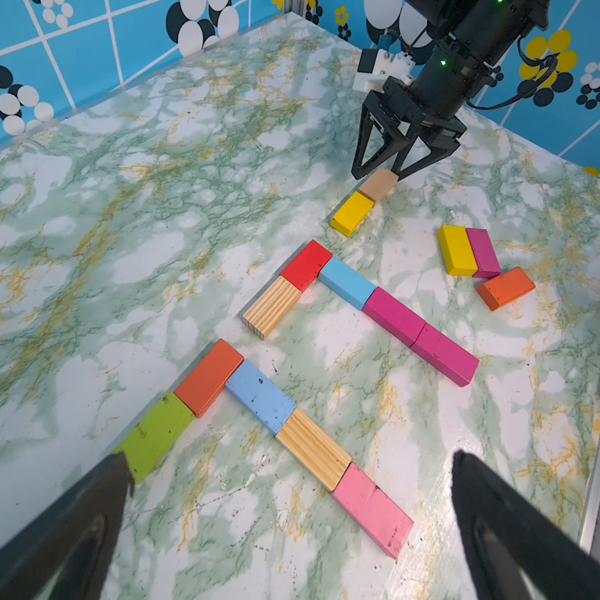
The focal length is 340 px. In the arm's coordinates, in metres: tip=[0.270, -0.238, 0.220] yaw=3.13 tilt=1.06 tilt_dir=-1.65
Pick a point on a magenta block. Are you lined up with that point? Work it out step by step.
Magenta block: at (392, 315)
Going straight down, the gripper lands at: (254, 503)
Gap right in the picture ≈ 0.135 m
Gap up in the picture ≈ 0.155 m
Picture right, in the arm's axes = (cos(yaw), sin(yaw)) = (cos(3.13), sin(3.13)) = (-1.000, 0.012)
Picture up, in the arm's axes = (-sin(yaw), cos(yaw)) = (-0.012, -1.000)
Move = gap right · picture right + gap up · picture up = 0.135 · (-1.000, 0.012) + 0.155 · (-0.012, -1.000) = (-0.137, -0.153) m
New position = tip + move = (0.270, -0.238) + (-0.137, -0.153) = (0.133, -0.391) m
Length of the move = √((-0.137)² + (-0.153)²) = 0.205 m
Lined up (within 0.02 m)? 0.205 ≥ 0.02, so no
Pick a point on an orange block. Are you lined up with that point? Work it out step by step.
Orange block: at (509, 286)
Going straight down, the gripper lands at: (254, 503)
Gap right in the picture ≈ 0.281 m
Gap up in the picture ≈ 0.197 m
Picture right, in the arm's axes = (cos(yaw), sin(yaw)) = (cos(3.13), sin(3.13)) = (-1.000, 0.012)
Picture up, in the arm's axes = (-sin(yaw), cos(yaw)) = (-0.012, -1.000)
Move = gap right · picture right + gap up · picture up = 0.281 · (-1.000, 0.012) + 0.197 · (-0.012, -1.000) = (-0.283, -0.194) m
New position = tip + move = (0.270, -0.238) + (-0.283, -0.194) = (-0.013, -0.432) m
Length of the move = √((-0.283)² + (-0.194)²) = 0.343 m
Lined up (within 0.02 m)? 0.343 ≥ 0.02, so no
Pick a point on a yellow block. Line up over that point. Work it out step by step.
Yellow block: at (455, 244)
Going straight down, the gripper lands at: (254, 503)
Gap right in the picture ≈ 0.229 m
Gap up in the picture ≈ 0.248 m
Picture right, in the arm's axes = (cos(yaw), sin(yaw)) = (cos(3.13), sin(3.13)) = (-1.000, 0.012)
Picture up, in the arm's axes = (-sin(yaw), cos(yaw)) = (-0.012, -1.000)
Move = gap right · picture right + gap up · picture up = 0.229 · (-1.000, 0.012) + 0.248 · (-0.012, -1.000) = (-0.232, -0.245) m
New position = tip + move = (0.270, -0.238) + (-0.232, -0.245) = (0.038, -0.483) m
Length of the move = √((-0.232)² + (-0.245)²) = 0.337 m
Lined up before the move (within 0.02 m)? 0.337 ≥ 0.02, so no
